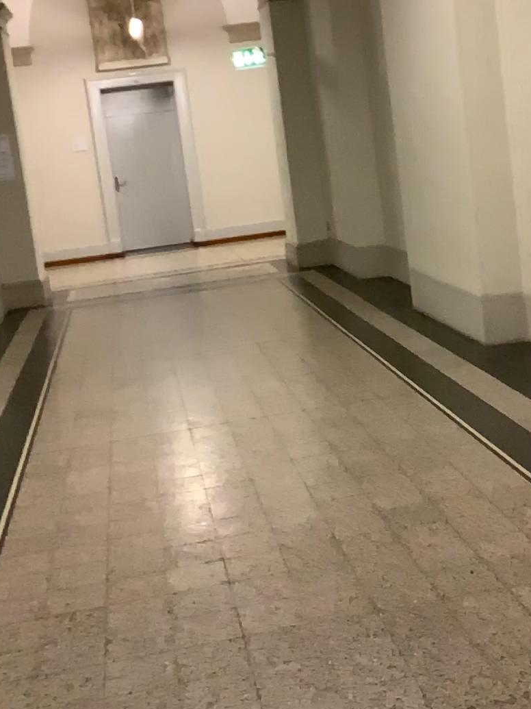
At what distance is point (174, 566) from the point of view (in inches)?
151

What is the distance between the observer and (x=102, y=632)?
11.2ft

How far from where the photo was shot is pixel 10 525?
14.5 feet

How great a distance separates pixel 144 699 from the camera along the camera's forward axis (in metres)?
2.99

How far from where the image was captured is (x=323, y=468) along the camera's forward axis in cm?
469

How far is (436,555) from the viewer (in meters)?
3.65

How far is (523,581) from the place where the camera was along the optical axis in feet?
11.1
